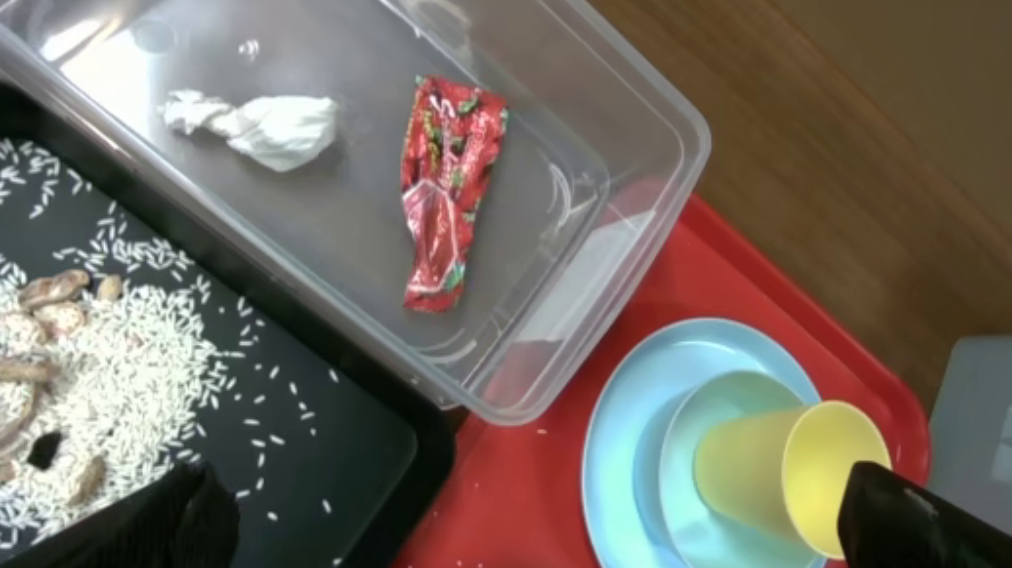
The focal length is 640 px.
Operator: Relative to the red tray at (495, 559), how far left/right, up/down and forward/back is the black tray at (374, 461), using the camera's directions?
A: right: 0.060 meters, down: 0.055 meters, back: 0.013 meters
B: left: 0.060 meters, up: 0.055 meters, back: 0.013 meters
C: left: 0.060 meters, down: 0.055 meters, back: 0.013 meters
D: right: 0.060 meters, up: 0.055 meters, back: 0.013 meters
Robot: B
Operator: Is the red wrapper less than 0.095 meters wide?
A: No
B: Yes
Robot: B
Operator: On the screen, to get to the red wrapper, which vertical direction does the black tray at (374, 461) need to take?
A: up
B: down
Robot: A
